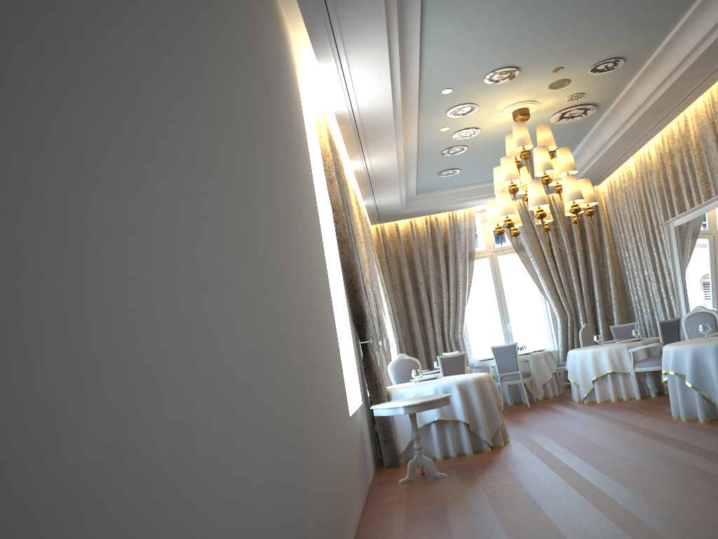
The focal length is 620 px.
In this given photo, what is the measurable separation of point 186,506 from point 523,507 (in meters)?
3.57

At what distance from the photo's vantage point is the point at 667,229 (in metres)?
9.94

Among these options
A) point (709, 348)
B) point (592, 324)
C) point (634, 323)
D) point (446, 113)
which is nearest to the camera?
point (709, 348)

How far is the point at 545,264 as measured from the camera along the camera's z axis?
13123 millimetres

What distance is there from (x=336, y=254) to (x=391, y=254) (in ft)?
21.9

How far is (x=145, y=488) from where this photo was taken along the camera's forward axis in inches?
55.0

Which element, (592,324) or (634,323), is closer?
(634,323)

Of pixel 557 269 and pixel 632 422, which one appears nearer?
pixel 632 422

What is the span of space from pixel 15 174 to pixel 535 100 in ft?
27.1

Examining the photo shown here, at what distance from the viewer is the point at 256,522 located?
2.19 meters

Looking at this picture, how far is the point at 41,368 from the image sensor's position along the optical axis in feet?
3.55

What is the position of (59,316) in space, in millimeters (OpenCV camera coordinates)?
(-564, 88, 1169)

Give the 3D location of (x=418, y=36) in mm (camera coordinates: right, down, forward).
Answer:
(590, -2296, 6123)

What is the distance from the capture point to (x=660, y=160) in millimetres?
10425

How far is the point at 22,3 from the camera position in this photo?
123 centimetres

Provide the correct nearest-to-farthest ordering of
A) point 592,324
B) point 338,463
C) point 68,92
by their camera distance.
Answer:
point 68,92 → point 338,463 → point 592,324

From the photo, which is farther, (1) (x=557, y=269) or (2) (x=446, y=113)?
(1) (x=557, y=269)

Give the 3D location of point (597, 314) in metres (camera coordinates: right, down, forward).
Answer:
(4.95, 0.94, 12.92)

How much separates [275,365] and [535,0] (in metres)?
4.72

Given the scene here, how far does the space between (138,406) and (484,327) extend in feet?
62.5

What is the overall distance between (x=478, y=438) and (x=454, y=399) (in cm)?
55

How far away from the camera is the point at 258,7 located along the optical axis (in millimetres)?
4255

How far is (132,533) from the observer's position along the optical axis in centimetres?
131
